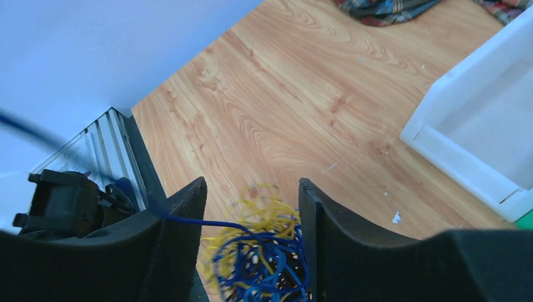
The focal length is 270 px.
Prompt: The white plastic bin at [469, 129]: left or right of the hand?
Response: Right, no doubt.

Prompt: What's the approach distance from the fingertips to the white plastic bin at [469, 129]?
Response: 12.8cm forward.

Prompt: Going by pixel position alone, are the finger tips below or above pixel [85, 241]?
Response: The finger tips appear above pixel [85, 241] in the photo.

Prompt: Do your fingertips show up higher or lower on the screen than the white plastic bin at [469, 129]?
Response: The fingertips are lower in the image.

